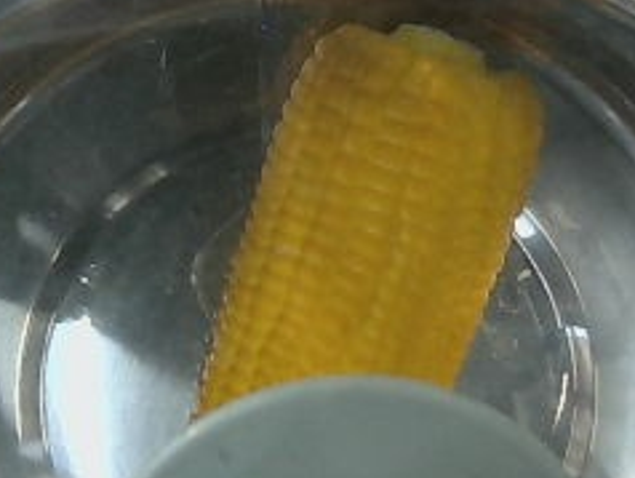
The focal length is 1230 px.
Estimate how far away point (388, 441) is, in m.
0.150
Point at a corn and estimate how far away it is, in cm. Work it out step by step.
Location: (406, 145)
Endpoints: (255, 202), (495, 275)
Apparent span = sqrt((495 - 255)^2 + (275 - 202)^2) = 251 px
True span ≈ 4.8 cm
Depth = focal length * true span / apparent span = 1230 * 4.8 / 251 = 23.5 cm
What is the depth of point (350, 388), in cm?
15.1
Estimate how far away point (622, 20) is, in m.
0.203
